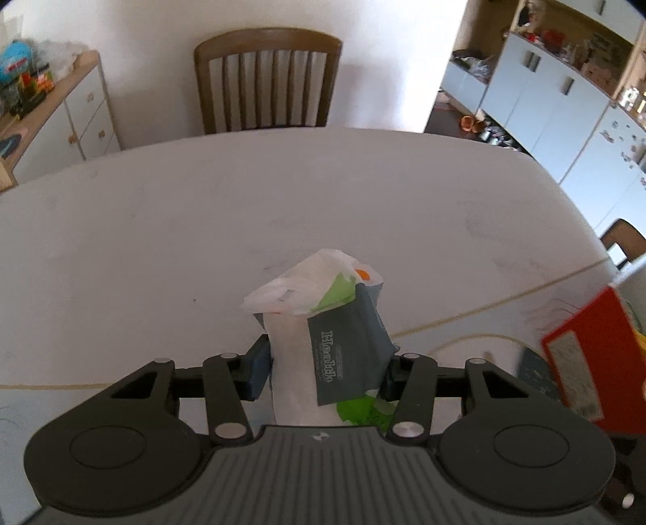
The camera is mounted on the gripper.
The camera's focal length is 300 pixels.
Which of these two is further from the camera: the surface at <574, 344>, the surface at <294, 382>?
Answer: the surface at <574, 344>
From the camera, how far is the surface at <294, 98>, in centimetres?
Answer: around 92.3 cm
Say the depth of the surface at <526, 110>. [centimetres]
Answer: around 164.5 cm
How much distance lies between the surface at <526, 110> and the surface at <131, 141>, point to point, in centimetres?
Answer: around 247.8 cm
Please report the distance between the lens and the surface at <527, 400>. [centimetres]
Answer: around 6.3 cm
